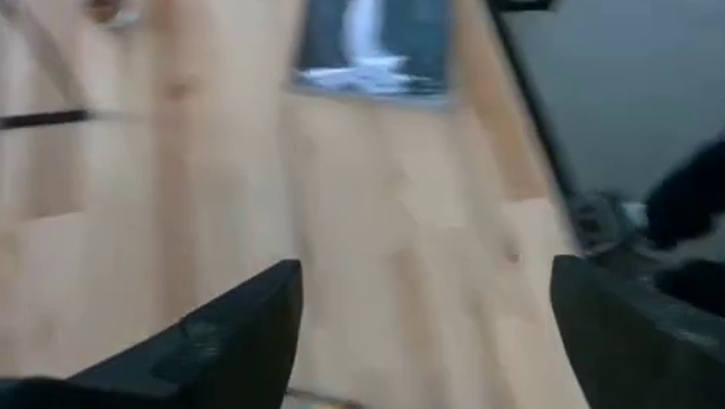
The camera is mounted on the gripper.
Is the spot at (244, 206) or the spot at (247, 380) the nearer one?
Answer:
spot at (247, 380)
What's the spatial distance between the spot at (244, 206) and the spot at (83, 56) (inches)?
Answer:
8.4
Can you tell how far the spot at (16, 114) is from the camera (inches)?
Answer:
17.2
